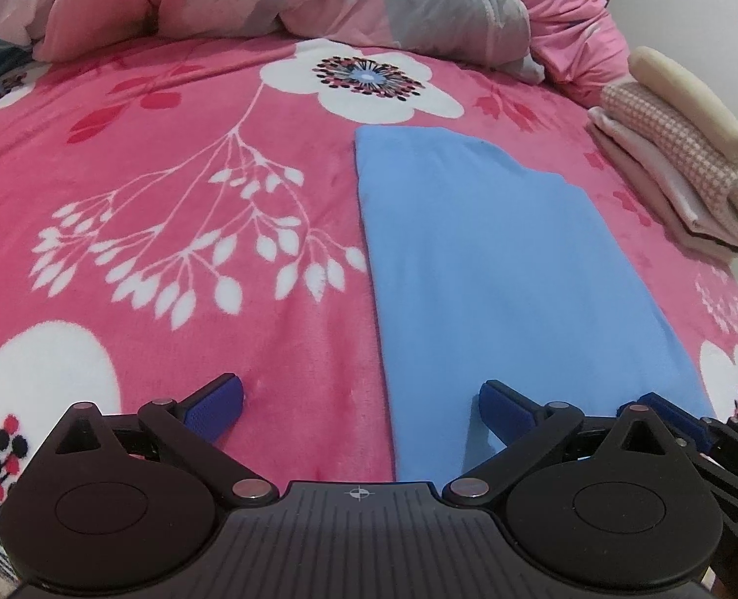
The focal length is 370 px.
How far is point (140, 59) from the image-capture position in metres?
0.320

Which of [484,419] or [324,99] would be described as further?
[324,99]

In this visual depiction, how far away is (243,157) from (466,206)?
16.2cm

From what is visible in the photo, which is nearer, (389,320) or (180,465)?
(180,465)

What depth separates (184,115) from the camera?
26.9cm

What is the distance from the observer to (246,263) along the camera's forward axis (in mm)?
182

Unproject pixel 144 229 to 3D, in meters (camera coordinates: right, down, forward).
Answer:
(-0.128, -0.040, 0.180)

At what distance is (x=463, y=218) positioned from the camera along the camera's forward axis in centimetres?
23.4

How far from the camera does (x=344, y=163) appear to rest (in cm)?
25.7

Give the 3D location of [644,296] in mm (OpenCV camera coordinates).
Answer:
(214, -2, 227)

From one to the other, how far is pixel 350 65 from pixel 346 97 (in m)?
0.103

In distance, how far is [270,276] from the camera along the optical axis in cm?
18.1

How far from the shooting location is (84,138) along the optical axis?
223mm

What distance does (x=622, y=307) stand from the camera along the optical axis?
8.61 inches

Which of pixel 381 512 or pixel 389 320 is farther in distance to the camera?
pixel 389 320

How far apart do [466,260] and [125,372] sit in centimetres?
18.8

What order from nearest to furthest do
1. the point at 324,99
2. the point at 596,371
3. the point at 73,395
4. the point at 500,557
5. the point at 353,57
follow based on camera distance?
the point at 500,557, the point at 73,395, the point at 596,371, the point at 324,99, the point at 353,57

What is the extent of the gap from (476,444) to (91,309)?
19.0cm

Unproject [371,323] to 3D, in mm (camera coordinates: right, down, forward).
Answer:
(1, 12, 177)

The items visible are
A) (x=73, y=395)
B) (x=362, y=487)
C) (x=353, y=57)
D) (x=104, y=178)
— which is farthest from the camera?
(x=353, y=57)

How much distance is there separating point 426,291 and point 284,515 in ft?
0.472

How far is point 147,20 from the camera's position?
333 millimetres

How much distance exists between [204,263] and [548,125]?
0.503m
